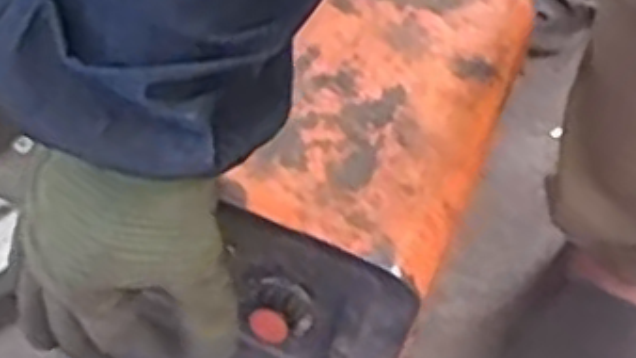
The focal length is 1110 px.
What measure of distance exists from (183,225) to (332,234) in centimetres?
11.2

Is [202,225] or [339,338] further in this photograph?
[339,338]

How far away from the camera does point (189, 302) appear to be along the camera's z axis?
0.512 m

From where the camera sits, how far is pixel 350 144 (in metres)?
0.606

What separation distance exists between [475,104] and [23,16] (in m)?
0.283

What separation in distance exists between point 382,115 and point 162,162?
0.213m

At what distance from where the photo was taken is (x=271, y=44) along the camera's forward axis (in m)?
0.424

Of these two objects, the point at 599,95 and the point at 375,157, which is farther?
the point at 599,95

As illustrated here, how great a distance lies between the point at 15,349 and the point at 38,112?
46.6 cm

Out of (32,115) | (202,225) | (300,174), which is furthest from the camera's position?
(300,174)

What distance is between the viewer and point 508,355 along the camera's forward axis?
85.7 cm

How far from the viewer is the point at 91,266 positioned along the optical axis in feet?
1.602

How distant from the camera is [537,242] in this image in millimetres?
911

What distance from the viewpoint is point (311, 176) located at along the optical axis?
1.942 ft

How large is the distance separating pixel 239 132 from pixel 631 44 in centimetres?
27.5

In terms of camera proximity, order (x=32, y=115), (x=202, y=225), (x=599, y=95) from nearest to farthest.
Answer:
(x=32, y=115) < (x=202, y=225) < (x=599, y=95)

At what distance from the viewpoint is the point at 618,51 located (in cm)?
62.8

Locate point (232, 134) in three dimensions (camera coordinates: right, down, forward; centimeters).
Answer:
(-3.4, -1.7, 43.6)

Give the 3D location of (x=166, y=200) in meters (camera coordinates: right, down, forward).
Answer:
(-0.066, 0.010, 0.480)

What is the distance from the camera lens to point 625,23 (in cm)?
61.2

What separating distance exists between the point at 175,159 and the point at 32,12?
0.277 feet

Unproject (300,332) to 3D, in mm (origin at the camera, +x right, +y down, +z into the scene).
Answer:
(-11, 88, 642)
